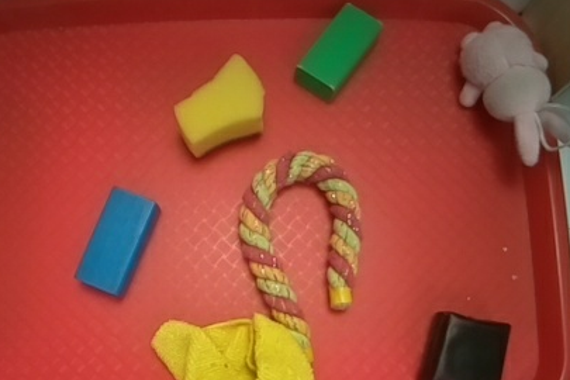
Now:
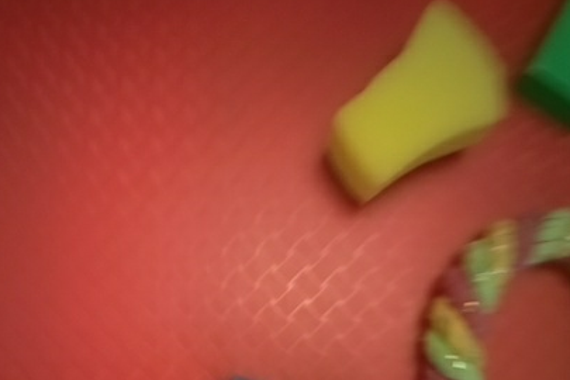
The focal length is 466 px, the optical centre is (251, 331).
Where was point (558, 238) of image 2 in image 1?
[300, 167]
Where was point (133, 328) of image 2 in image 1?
[84, 224]
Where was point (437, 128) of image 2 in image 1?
[229, 116]
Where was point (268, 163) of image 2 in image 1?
[156, 137]
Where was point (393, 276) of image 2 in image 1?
[221, 194]
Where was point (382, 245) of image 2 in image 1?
[215, 179]
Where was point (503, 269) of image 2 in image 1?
[270, 186]
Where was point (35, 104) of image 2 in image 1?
[30, 105]
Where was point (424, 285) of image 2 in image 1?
[238, 199]
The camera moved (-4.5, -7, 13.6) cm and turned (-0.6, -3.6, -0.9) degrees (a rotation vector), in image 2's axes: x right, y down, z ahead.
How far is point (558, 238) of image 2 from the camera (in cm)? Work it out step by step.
Match in image 1: (300, 167)
Lens distortion: too large to triangulate
Estimated depth ~ 13.7 cm
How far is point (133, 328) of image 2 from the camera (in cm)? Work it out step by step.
Match in image 1: (84, 224)
Lens distortion: small
With the camera's turn undone = (84, 224) rotated by (0.6, 3.6, 0.9) degrees = (118, 219)
Shift in y = 219 - 328 = -109 px
Pixels from centre = 219 - 331 = -112 px
Depth = (focal length * move down - pixels from centre * move ahead) / shift = (466 * (-7) - (-112) * 13.6) / (-109) = (-3262 - (-1523.2)) / (-109) = -1738.8 / (-109) = 16.0 cm
